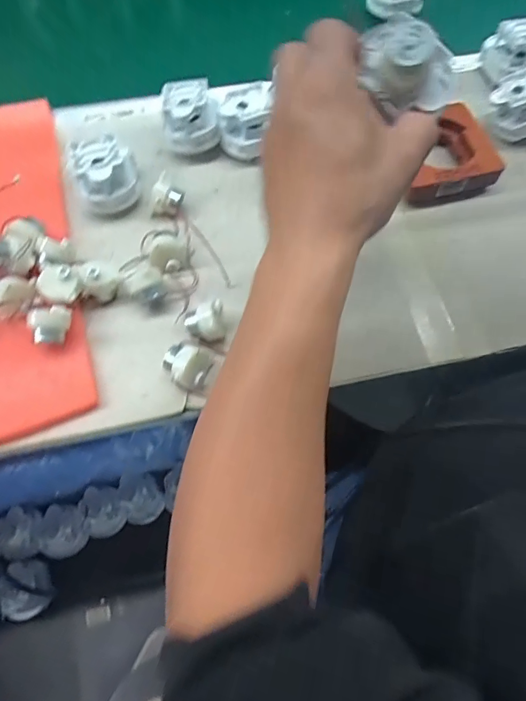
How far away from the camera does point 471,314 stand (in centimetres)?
39.1

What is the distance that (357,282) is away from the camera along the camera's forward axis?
0.390 m

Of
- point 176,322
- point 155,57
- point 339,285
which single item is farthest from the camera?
point 155,57

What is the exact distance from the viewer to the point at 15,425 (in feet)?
1.046

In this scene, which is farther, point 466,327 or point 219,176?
point 219,176

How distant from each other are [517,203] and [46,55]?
0.854 meters

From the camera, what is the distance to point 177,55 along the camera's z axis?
0.762m

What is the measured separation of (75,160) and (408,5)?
1.504ft

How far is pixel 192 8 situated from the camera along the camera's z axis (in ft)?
2.239

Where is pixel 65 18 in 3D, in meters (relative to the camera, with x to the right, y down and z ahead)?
(-0.343, -0.577, 0.737)

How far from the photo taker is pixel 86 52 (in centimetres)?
78.5

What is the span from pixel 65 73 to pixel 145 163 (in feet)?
1.872

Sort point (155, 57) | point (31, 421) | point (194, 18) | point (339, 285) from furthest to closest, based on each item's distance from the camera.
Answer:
point (155, 57)
point (194, 18)
point (31, 421)
point (339, 285)

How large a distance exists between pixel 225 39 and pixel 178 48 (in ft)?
0.352

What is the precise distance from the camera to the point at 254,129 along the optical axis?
1.332 ft

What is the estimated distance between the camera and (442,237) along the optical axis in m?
0.414

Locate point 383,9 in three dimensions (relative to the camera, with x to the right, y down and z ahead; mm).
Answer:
(147, -417, 519)

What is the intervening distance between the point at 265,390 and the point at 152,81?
32.91 inches

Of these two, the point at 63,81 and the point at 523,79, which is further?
the point at 63,81

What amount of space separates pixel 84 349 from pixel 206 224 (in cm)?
16.3

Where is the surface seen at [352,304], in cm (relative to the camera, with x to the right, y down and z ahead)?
(8.0, -4.2, 38.3)

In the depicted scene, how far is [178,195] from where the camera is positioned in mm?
400

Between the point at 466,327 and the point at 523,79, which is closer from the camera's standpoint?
the point at 466,327
